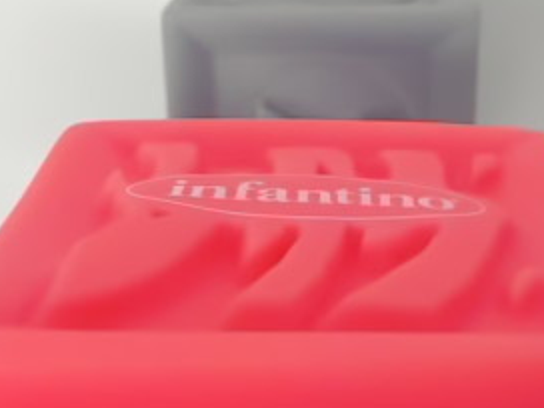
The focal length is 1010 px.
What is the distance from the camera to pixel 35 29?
0.22 meters

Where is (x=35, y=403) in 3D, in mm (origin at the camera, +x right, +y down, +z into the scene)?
(-16, 13, 71)

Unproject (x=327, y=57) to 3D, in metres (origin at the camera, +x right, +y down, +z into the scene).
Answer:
(0.009, -0.025, 0.173)

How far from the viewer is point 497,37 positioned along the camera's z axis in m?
0.22

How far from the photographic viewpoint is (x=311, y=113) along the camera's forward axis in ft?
0.58

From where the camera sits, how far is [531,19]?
217 mm

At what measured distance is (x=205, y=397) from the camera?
0.07 m

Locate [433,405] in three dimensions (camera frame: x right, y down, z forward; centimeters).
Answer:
(1.1, 1.4, 7.0)

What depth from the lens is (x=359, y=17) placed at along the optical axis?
170 millimetres

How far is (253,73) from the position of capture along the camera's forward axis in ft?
0.57

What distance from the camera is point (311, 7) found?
17.3 cm

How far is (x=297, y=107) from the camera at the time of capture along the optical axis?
0.581 feet
